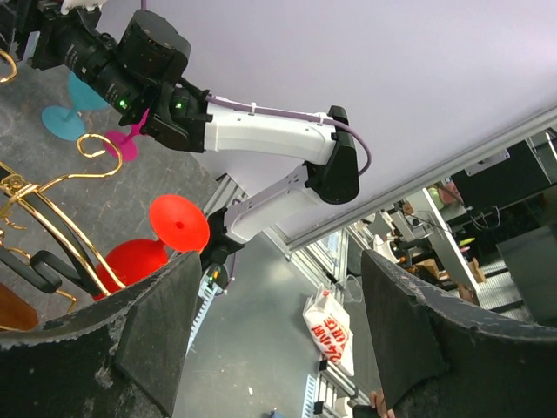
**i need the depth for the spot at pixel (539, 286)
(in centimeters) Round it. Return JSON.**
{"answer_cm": 355}

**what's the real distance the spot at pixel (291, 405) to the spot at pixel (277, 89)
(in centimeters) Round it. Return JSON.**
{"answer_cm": 73}

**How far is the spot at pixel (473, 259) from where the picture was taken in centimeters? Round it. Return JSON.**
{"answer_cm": 349}

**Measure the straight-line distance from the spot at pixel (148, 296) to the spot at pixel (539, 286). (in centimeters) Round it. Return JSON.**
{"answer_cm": 448}

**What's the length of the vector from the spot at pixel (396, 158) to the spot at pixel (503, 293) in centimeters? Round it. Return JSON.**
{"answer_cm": 380}

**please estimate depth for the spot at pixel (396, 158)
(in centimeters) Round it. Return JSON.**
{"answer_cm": 85}

